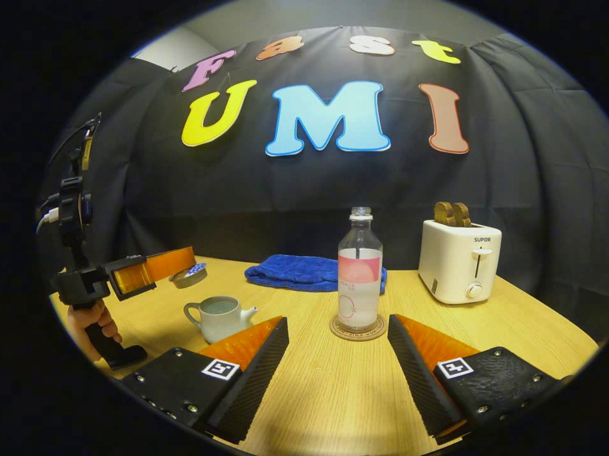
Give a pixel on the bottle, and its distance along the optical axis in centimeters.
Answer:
(360, 275), 21.6 centimeters

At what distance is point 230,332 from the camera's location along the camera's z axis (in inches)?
8.00

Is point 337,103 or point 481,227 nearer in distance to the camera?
point 481,227

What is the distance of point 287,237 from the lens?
1.811 feet

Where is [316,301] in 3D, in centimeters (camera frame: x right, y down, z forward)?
(1.9, 15.3, 34.8)

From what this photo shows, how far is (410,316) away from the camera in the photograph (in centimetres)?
25.8

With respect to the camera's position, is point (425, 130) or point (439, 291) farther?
point (425, 130)

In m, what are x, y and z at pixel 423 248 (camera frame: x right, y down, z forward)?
(0.271, 0.053, 0.402)

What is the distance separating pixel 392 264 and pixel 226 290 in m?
0.42

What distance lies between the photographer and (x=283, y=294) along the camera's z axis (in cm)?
38.1

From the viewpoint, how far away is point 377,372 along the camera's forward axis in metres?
0.15

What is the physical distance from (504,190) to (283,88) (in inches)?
31.71

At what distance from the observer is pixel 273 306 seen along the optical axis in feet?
1.09

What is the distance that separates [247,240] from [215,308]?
370mm

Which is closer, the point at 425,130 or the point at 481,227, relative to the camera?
the point at 481,227

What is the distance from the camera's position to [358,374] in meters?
0.15

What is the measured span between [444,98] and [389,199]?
460 millimetres

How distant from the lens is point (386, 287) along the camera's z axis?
38.6 centimetres

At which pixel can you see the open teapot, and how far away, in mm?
(219, 316), 199 mm
